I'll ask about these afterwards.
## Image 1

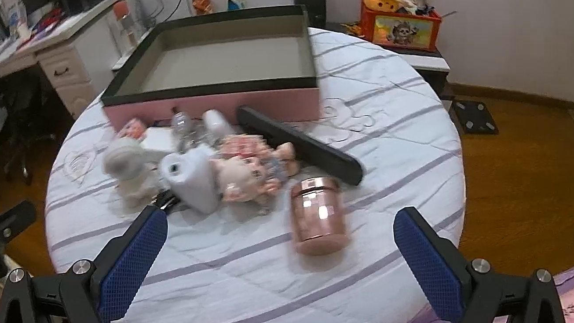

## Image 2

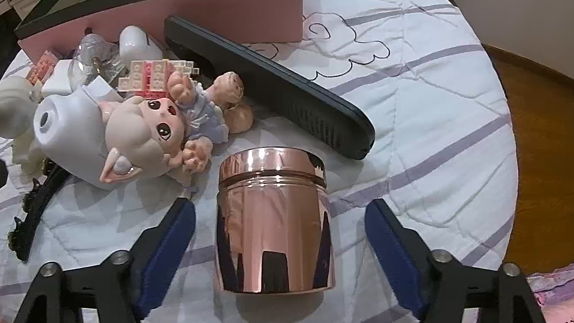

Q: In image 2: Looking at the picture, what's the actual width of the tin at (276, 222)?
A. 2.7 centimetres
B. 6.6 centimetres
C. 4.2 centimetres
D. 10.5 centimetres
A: C
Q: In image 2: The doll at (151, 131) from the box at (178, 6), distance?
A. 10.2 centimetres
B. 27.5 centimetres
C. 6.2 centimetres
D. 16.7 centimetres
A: A
